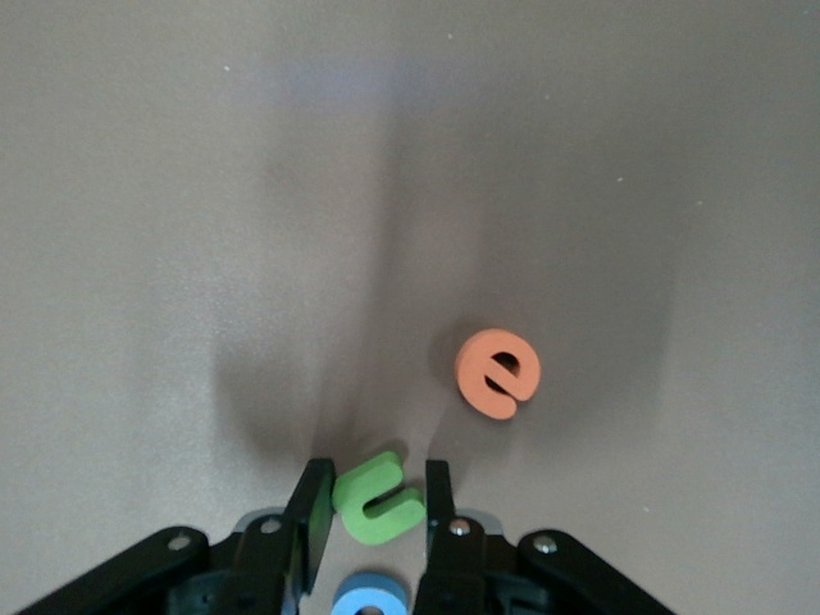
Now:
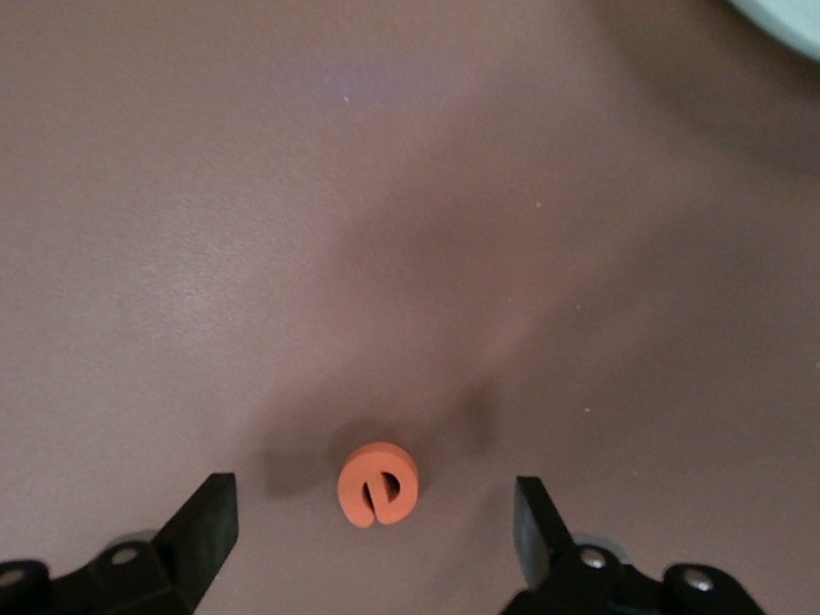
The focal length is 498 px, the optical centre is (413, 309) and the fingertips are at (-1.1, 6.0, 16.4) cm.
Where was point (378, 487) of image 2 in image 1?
[498, 371]
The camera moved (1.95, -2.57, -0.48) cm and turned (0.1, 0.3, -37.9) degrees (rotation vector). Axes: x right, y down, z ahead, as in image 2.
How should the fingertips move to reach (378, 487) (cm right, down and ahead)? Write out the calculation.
Match in image 1: (498, 371)
Lens distortion: small
With the camera's turn undone = (498, 371) rotated by (-0.1, -0.3, 37.9) degrees = (439, 410)
Parallax in y = 410 - 487 = -77 px
Pixels from centre = 410 - 309 = 101 px
Depth = (focal length * move down - pixels from centre * move ahead) / parallax = (498 * (-2.57) - 101 * (-0.48)) / (-77) = (-1279.86 - (-48.48)) / (-77) = -1231.38 / (-77) = 16.0 cm
Right of the camera = (x - centre x) * depth / focal length = (378 - 413) * 16.0 / 498 = -1.1 cm
Down from the camera = (y - centre y) * depth / focal length = (487 - 309) * 16.0 / 498 = 5.7 cm
From the fingertips = (right, down, depth) - fingertips = (-1.1, 5.7, 16.0) - (-1.1, 6.0, 16.4) = (0.0, -0.3, -0.4) cm
Is that point where the fingertips would close? yes
